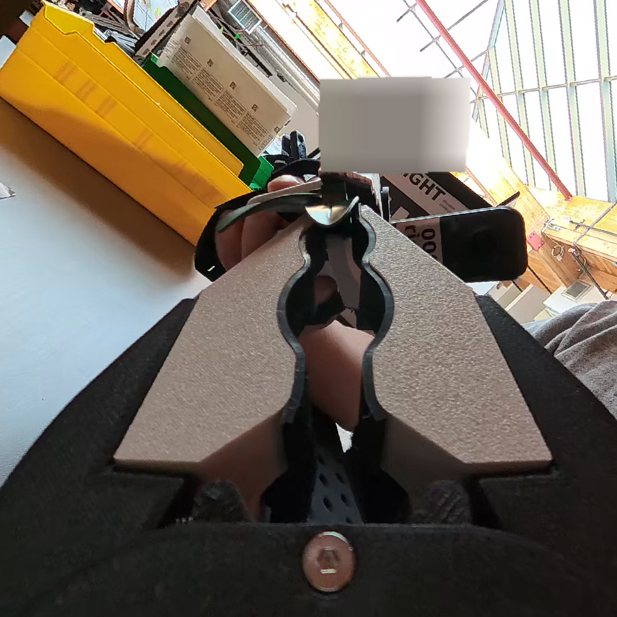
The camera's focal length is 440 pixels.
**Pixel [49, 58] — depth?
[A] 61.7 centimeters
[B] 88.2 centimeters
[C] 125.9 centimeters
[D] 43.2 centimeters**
[D]

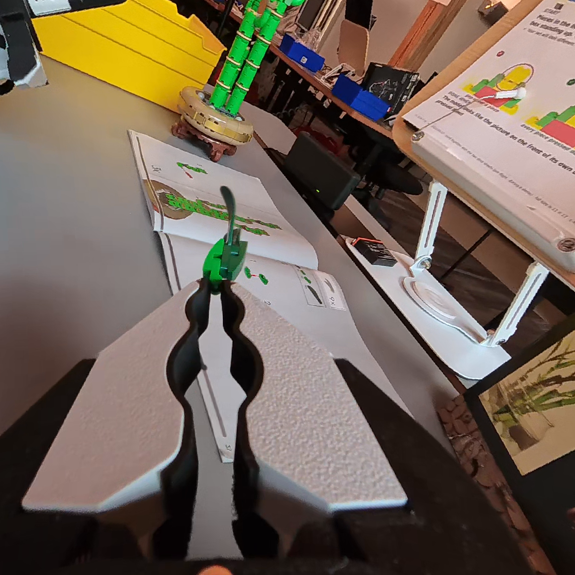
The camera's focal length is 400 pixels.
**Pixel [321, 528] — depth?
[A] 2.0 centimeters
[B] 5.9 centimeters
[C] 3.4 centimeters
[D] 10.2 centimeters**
[B]

